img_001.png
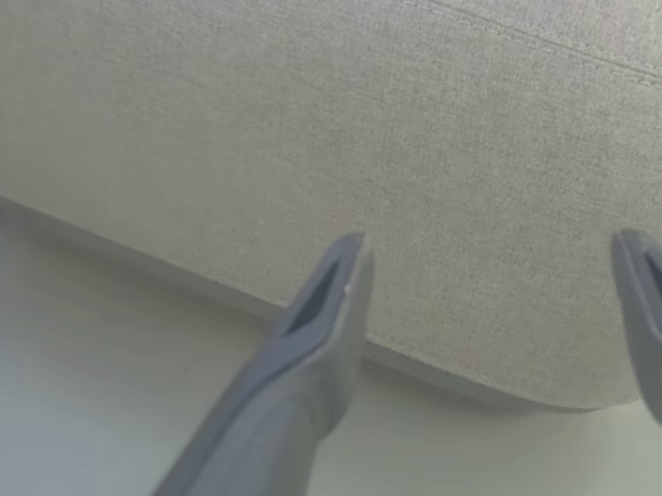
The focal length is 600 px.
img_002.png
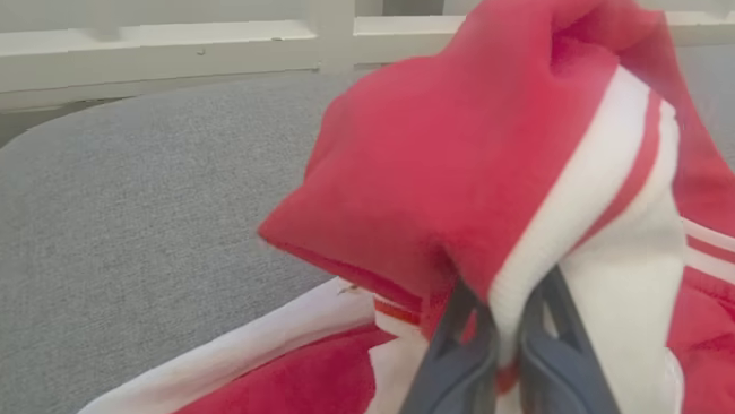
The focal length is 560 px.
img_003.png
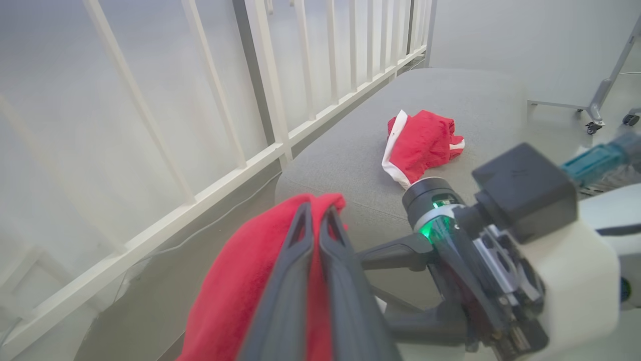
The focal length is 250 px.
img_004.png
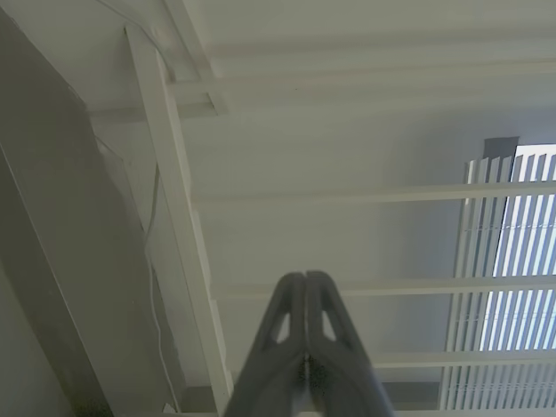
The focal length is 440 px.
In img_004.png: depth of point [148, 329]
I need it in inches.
Close to 42.2 inches.
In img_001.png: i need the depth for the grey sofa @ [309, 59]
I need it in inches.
11.5 inches from the camera.
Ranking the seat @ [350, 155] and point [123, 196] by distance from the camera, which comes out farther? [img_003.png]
My answer is point [123, 196].
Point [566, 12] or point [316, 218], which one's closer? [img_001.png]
Going with point [566, 12].
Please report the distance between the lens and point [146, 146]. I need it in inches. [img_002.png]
I'd say 12.9 inches.
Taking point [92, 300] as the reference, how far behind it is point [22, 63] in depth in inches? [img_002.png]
Something like 11.7 inches.
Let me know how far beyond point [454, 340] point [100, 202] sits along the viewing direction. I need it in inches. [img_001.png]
I'd say 2.6 inches.
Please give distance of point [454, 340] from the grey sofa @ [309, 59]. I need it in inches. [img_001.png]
Estimated: 7.4 inches.
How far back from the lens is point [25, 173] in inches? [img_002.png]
It's roughly 13.2 inches from the lens.
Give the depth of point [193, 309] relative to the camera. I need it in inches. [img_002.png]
9.5 inches.
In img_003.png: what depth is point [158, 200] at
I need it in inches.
Its depth is about 35.3 inches.
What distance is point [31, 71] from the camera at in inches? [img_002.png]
About 22.0 inches from the camera.
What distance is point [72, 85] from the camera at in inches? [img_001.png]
Close to 14.4 inches.
